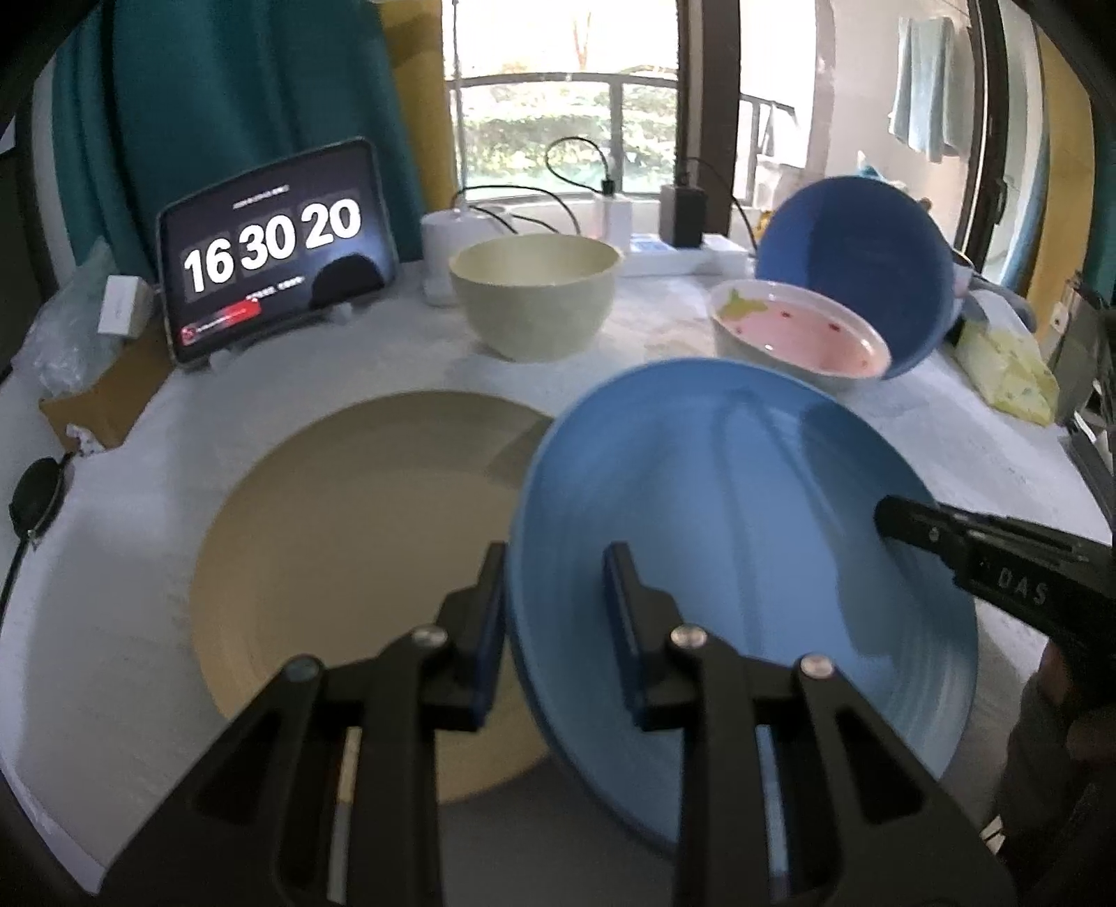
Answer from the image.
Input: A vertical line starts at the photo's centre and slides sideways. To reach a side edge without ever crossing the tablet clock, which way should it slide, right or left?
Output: right
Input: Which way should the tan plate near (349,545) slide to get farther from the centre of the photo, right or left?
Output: left
